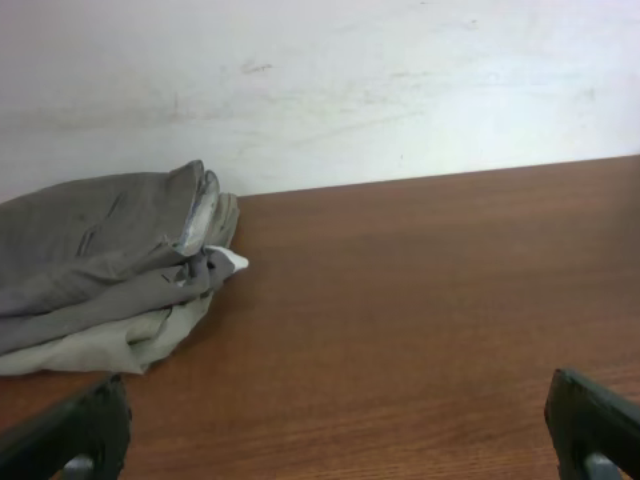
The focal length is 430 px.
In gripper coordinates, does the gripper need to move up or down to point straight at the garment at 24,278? Down
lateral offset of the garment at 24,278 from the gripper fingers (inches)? Left 10.1 inches
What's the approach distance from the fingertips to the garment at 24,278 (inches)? About 9.0 inches
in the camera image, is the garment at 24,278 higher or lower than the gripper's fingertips Higher
